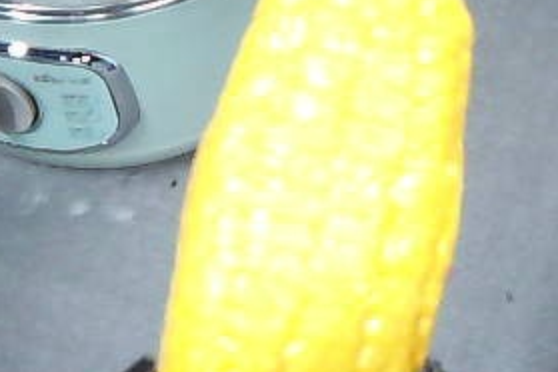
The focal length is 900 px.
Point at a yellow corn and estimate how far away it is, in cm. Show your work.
Position in the image: (319, 233)
Edge pixels: (174, 278), (432, 322)
Span in pixels = √((432 - 174)² + (322 - 278)²) = 262 px
Physical span ≈ 3.3 cm
Distance = focal length × physical span / span in pixels = 900 × 3.3 / 262 = 11.3 cm
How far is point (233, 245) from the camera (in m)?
0.109
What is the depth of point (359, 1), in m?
0.113
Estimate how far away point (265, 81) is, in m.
0.111
